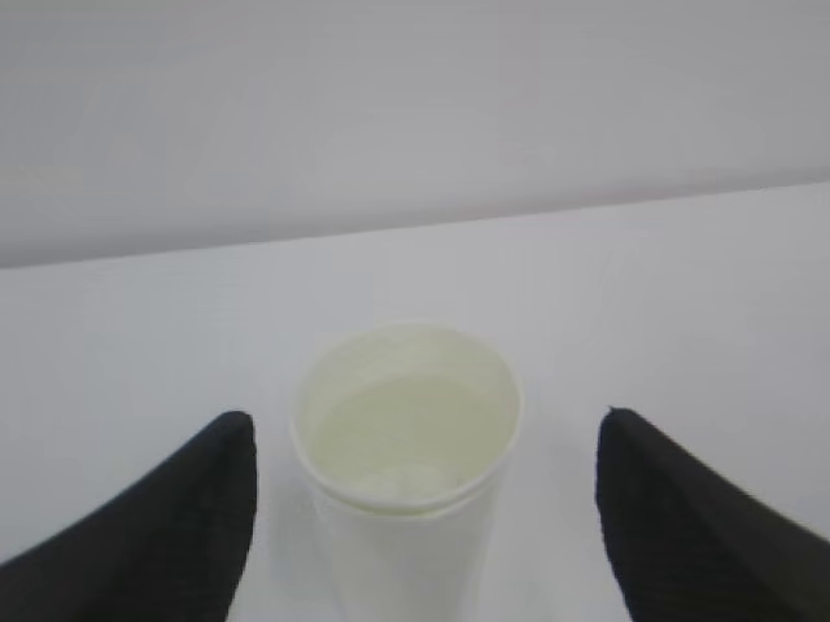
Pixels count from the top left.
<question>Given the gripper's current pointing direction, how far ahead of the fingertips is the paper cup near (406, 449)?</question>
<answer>9.9 cm</answer>
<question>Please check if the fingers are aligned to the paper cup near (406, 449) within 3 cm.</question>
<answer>Nope</answer>
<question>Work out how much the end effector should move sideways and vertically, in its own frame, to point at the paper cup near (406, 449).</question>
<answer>Left 0.6 cm, then down 6.8 cm</answer>
